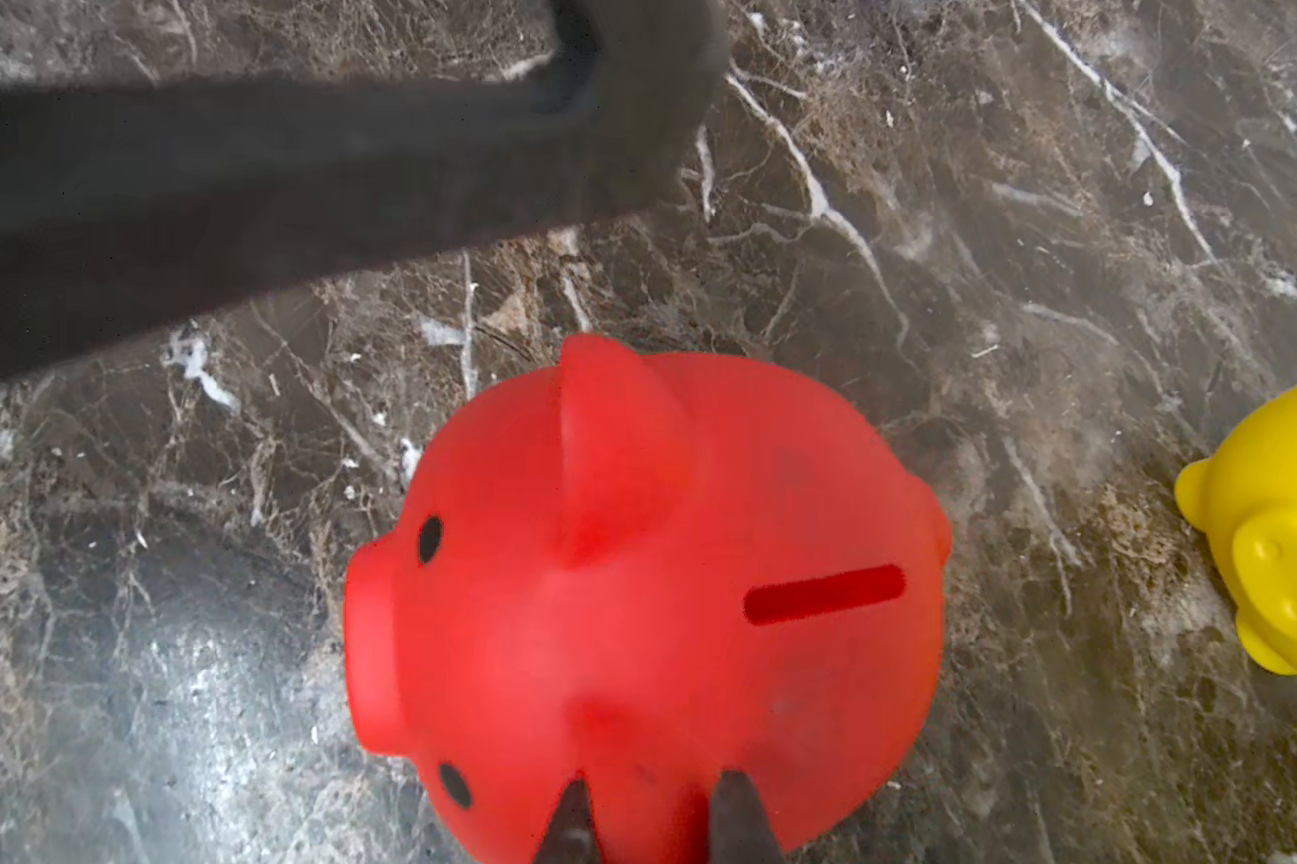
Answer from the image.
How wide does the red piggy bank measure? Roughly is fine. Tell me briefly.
Roughly 10 cm.
